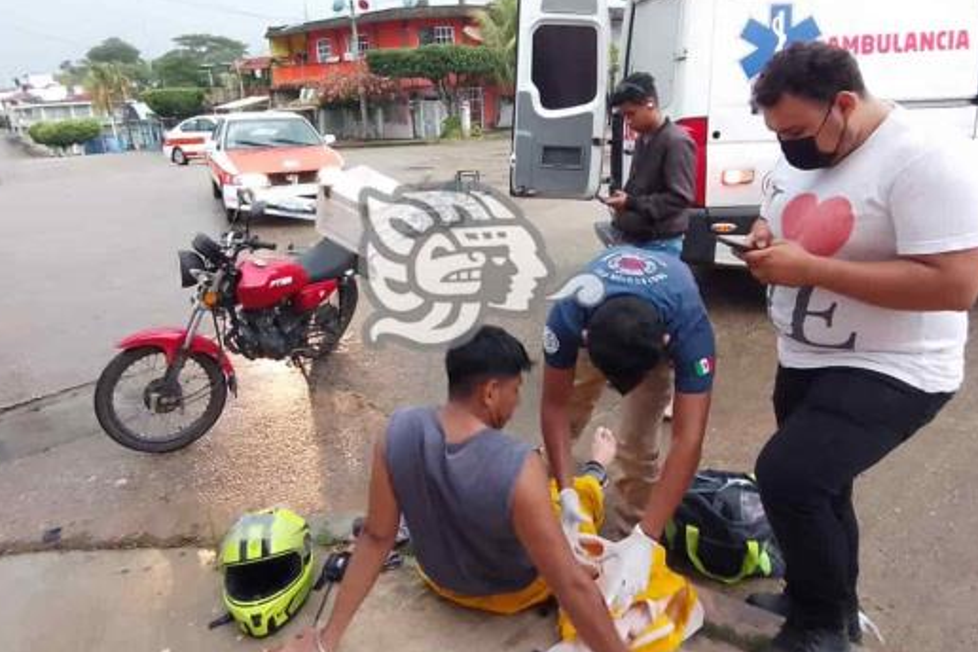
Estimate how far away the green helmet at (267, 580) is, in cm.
199.7
